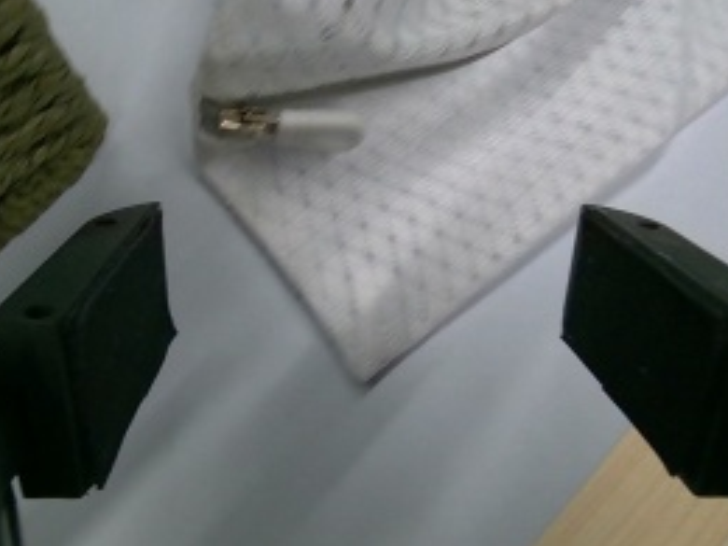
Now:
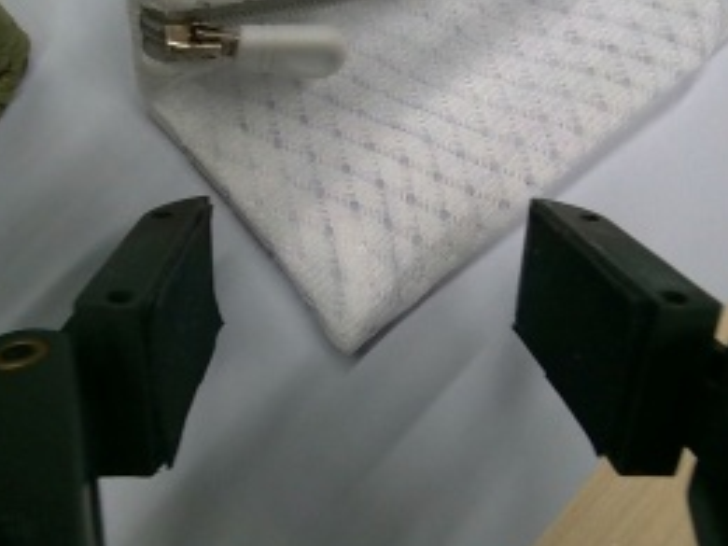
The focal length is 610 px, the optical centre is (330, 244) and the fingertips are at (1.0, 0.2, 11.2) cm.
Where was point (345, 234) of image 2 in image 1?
[361, 280]
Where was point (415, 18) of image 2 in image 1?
[423, 101]
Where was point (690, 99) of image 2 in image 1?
[655, 172]
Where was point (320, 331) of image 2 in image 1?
[339, 362]
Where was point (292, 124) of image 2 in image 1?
[319, 188]
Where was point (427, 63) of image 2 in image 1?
[431, 138]
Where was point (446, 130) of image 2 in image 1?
[448, 194]
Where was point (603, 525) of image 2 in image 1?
[600, 535]
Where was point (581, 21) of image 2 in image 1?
[562, 104]
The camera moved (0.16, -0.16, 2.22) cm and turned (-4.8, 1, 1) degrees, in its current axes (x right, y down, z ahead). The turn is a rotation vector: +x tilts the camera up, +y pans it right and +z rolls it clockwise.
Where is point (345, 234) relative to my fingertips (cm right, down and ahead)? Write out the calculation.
Match in image 1: (361, 280)
Lens distortion: small
With the camera's turn undone = (361, 280) rotated by (4.8, -1, -1) degrees = (350, 228)
Disparity in y = 228 - 234 = -6 px, too small to triangulate
Depth by eye ≈ 11.7 cm
Right of the camera = (x - centre x) * depth / focal length = (345 - 330) * 11.7 / 610 = 0.3 cm
Down from the camera = (y - centre y) * depth / focal length = (234 - 244) * 11.7 / 610 = -0.2 cm
From the fingertips = (right, down, depth) - fingertips = (0.3, -0.2, 11.7) - (1.0, 0.2, 11.2) = (-0.7, -0.4, 0.5) cm
Between the fingers? maybe
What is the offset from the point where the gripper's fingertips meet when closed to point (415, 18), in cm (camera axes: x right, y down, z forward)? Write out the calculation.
Match in image 1: (423, 101)
Lens distortion: small
With the camera's turn undone = (423, 101) rotated by (4.8, -1, -1) degrees = (411, 45)
Disparity in y = 45 - 18 = 27 px
Pixels from centre = 45 - 244 = -199 px
Depth = (focal length * move down - pixels from centre * move ahead) / disparity = (610 * (-0.16) - (-199) * 2.22) / 27 = (-97.6 - (-441.78)) / 27 = 344.18 / 27 = 12.7 cm
Right of the camera = (x - centre x) * depth / focal length = (415 - 330) * 12.7 / 610 = 1.8 cm
Down from the camera = (y - centre y) * depth / focal length = (18 - 244) * 12.7 / 610 = -4.7 cm
From the fingertips = (right, down, depth) - fingertips = (1.8, -4.7, 12.7) - (1.0, 0.2, 11.2) = (0.8, -4.9, 1.5) cm
Between the fingers? no
